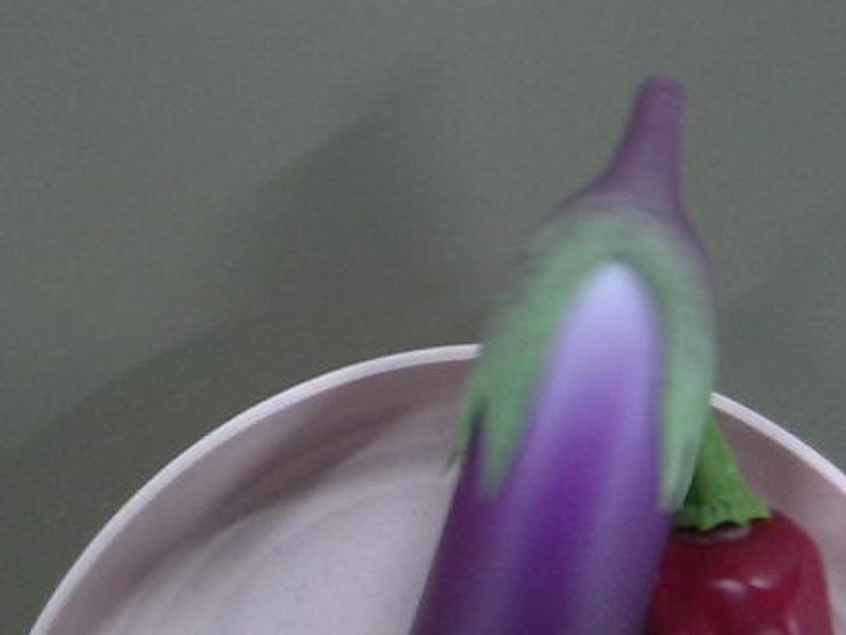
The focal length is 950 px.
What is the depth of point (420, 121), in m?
0.231
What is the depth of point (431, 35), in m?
0.235
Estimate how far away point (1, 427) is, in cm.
21.8
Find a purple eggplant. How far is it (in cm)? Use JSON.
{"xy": [590, 379], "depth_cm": 17.3}
